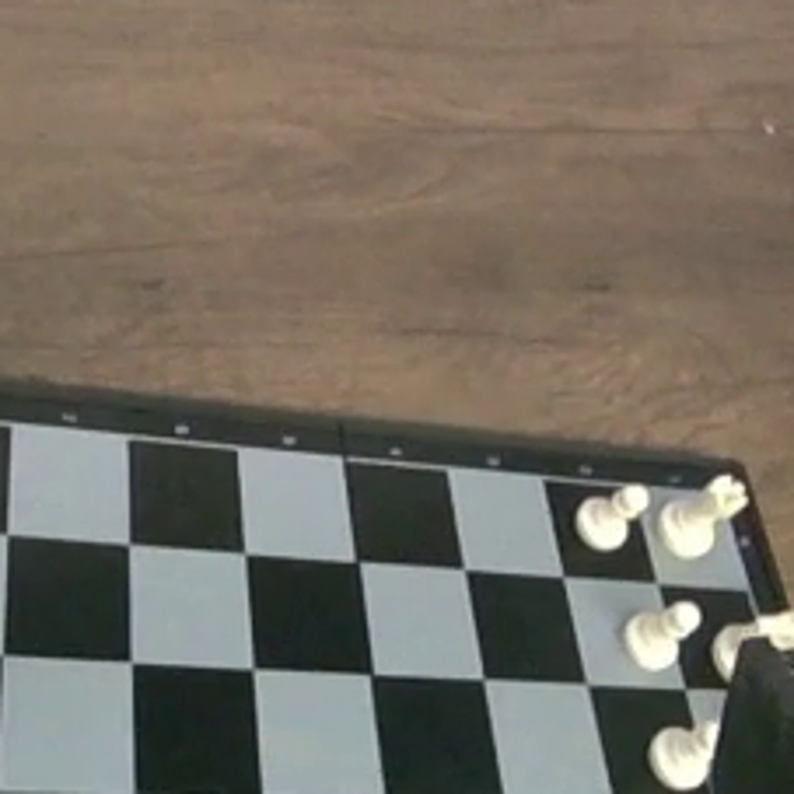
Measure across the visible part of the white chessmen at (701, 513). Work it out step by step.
Actual size ~ 2.9 cm
Opposite edges: (667, 548), (733, 481)
Size in pixels = sqrt((733 - 667)**2 + (548 - 481)**2) = 94 px
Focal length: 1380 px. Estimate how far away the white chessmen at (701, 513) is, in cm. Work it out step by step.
Distance from the camera = focal length * actual size / size in pixels = 1380 * 2.9 / 94 = 42.6 cm
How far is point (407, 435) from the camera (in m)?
0.41
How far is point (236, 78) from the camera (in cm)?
50.1
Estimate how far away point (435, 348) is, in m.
0.45
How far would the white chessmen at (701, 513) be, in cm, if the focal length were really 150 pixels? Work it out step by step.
Distance from the camera = focal length * actual size / size in pixels = 150 * 2.9 / 94 = 4.6 cm
